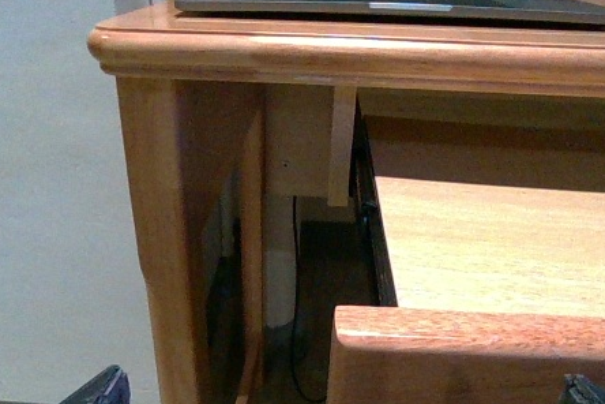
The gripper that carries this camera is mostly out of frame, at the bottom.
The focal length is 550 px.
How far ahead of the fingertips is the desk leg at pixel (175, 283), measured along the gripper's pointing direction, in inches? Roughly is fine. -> The desk leg at pixel (175, 283): 10 in.
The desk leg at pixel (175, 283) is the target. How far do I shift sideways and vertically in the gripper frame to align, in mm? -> Go 95 mm to the left and 131 mm down.
